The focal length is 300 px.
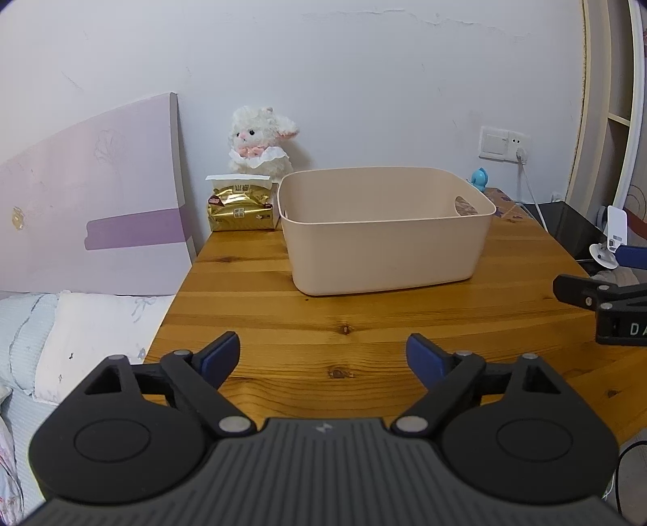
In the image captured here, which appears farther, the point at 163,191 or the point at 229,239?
the point at 163,191

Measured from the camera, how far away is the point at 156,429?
52 mm

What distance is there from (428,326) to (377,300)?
0.079 m

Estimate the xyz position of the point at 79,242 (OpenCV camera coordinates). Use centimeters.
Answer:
(-77.6, -7.2, 71.5)

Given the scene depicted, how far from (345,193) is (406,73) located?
0.381 metres

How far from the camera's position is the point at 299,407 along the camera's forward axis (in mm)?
276

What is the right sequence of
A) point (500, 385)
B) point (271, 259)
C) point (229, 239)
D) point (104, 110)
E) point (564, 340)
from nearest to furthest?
point (500, 385), point (564, 340), point (271, 259), point (229, 239), point (104, 110)

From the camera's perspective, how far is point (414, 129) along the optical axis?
0.687 m

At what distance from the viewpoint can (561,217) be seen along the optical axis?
0.687 meters

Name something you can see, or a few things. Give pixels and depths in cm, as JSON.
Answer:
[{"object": "gold tissue pack", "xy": [240, 204], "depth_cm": 56.0}, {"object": "beige plastic bin", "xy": [384, 242], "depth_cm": 34.8}, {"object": "pink headboard", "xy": [92, 218], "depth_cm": 68.4}, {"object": "white plush lamb", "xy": [259, 141], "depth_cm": 59.6}, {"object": "wooden table", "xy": [323, 323], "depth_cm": 37.3}]

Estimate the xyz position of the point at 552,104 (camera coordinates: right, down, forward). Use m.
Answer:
(0.671, -0.473, 0.608)

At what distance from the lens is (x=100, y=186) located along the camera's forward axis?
648mm

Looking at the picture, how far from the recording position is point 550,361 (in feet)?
0.942

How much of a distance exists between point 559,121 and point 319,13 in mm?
752

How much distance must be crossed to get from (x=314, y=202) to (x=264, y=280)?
0.167m

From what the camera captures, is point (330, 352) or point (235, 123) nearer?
point (330, 352)

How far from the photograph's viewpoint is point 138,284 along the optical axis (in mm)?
783

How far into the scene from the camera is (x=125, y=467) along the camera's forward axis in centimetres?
3.9
